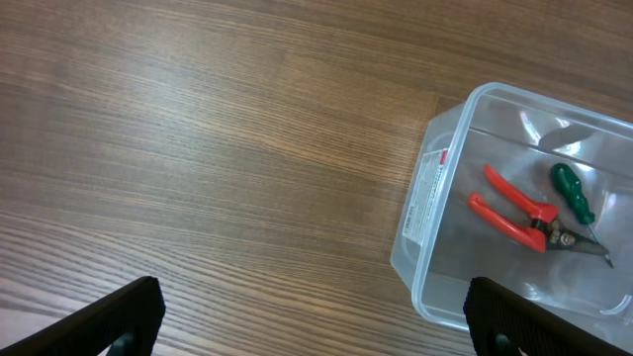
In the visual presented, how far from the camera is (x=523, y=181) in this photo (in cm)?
34.2

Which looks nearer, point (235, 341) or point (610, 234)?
point (235, 341)

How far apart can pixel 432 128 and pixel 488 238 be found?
0.135 m

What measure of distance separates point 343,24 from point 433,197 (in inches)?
7.77

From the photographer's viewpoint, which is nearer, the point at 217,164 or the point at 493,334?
the point at 493,334

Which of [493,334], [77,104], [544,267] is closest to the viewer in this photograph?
[493,334]

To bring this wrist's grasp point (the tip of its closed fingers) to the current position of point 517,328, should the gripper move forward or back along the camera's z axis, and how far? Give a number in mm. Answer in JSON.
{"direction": "back", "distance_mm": 23}

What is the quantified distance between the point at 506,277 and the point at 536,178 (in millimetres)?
112

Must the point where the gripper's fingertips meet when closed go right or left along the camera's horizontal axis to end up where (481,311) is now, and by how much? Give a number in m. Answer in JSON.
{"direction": "right", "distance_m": 0.046}

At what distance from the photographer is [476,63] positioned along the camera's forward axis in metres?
0.335

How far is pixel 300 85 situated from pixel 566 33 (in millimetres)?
292

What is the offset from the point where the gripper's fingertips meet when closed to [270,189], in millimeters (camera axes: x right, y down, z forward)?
(-47, -24, 228)

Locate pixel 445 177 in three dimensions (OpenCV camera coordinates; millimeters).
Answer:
(95, -1, 239)

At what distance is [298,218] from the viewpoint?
0.326 m

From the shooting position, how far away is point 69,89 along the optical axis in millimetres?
307

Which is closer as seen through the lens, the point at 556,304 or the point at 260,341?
the point at 260,341

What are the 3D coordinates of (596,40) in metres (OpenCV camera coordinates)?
(0.301, -0.150, 0.343)

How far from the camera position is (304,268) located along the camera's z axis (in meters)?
0.329

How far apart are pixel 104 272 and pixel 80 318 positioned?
30.3 centimetres

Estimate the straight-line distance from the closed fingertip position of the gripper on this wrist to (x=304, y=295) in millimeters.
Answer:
250

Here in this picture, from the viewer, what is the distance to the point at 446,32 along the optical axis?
1.087 feet

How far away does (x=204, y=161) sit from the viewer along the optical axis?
1.043 ft

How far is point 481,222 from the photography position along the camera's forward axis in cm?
34.1

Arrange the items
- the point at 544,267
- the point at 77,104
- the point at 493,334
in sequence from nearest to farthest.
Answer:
the point at 493,334 → the point at 77,104 → the point at 544,267

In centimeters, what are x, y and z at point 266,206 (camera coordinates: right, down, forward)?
(-5.2, 2.7, 32.4)

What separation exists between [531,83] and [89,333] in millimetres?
411

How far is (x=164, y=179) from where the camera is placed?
316 mm
